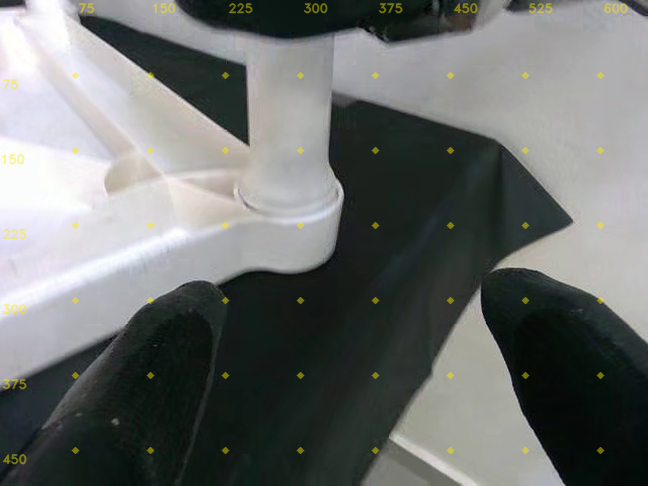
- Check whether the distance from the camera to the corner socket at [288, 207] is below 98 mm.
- No
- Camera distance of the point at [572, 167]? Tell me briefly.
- Close to 369 mm.
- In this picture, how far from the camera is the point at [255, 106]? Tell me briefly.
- Looks like 213 mm.
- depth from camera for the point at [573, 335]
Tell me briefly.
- Approximately 71 mm.
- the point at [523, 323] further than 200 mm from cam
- No
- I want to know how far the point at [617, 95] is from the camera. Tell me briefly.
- Maybe 325 mm.
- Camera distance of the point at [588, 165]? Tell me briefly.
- 360 mm or so.
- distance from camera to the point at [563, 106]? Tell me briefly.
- It's about 351 mm away.
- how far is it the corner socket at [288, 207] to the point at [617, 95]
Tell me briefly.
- roughly 286 mm
